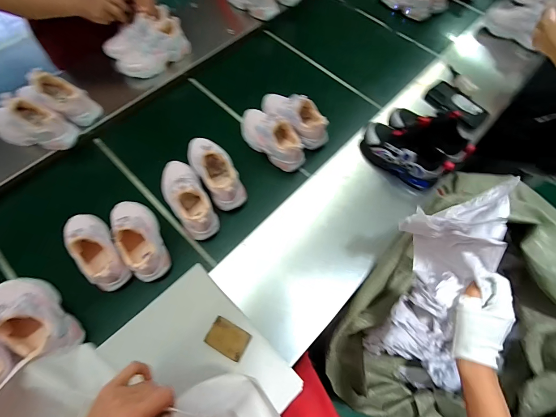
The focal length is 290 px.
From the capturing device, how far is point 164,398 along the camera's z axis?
0.30 meters

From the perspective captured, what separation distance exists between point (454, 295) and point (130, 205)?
63.6 centimetres

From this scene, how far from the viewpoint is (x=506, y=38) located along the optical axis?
2.986ft

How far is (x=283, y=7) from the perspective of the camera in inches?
36.82

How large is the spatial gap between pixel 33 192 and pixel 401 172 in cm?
104.3

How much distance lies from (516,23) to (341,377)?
1143 mm

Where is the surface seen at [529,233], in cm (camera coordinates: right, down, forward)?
(44.9, 4.4, 51.1)

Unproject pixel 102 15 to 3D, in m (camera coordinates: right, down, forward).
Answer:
(-0.435, -0.478, 0.710)

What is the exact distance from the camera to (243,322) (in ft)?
1.76

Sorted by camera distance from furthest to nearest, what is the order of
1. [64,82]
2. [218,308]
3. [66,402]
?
1. [64,82]
2. [218,308]
3. [66,402]

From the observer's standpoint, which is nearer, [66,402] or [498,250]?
[66,402]

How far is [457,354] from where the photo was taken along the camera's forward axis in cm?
38.0

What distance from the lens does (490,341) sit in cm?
37.0

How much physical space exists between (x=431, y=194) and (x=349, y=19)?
0.72 metres

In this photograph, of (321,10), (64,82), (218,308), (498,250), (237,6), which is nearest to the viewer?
(498,250)

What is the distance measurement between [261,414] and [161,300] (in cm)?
29.2

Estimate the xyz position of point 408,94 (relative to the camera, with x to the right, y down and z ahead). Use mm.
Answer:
(365, -319, 798)

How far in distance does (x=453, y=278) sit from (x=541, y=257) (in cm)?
23.5

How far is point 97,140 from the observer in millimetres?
745

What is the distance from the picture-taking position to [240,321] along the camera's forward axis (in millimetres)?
537

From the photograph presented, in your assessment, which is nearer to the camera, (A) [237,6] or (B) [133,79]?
(B) [133,79]

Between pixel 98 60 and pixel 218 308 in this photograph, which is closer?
pixel 218 308

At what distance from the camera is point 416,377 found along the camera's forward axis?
0.70 meters
